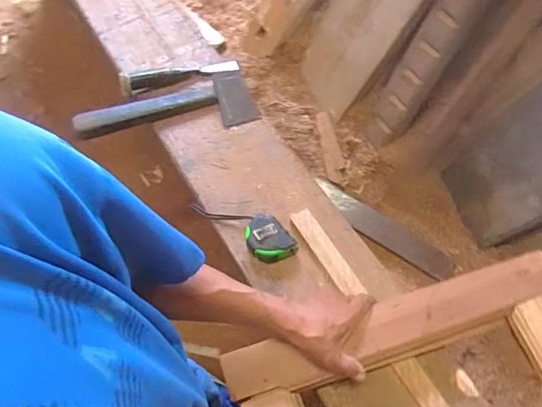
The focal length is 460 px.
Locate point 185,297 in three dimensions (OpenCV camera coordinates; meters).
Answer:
(-0.096, 0.106, 0.521)

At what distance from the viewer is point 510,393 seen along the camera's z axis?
115.6cm

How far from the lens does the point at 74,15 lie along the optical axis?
180.2 cm

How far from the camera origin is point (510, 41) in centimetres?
119.2

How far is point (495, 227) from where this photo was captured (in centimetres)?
117.2

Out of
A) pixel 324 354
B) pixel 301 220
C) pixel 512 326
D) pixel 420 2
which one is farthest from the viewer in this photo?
pixel 420 2

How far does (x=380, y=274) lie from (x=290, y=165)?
0.26 meters

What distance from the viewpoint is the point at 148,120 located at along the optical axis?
874 millimetres

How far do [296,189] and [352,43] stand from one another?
68.4 centimetres

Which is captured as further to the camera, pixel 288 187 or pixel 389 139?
pixel 389 139

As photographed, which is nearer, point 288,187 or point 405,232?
point 288,187

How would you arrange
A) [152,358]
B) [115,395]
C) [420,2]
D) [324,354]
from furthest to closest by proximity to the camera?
[420,2]
[324,354]
[152,358]
[115,395]

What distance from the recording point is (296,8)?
1343mm

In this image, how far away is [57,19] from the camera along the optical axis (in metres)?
1.84

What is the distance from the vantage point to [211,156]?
0.86m

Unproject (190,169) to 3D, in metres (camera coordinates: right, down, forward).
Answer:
(-0.146, -0.062, 0.842)

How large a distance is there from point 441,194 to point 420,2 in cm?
54.6

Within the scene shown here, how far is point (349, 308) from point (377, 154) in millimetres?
746

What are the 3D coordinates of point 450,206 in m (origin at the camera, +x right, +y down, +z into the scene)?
(0.539, 0.008, 1.354)

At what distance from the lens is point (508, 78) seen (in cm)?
119.7

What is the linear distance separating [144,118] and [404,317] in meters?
0.58

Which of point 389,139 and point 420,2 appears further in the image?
point 389,139

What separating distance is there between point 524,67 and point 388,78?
0.35 m
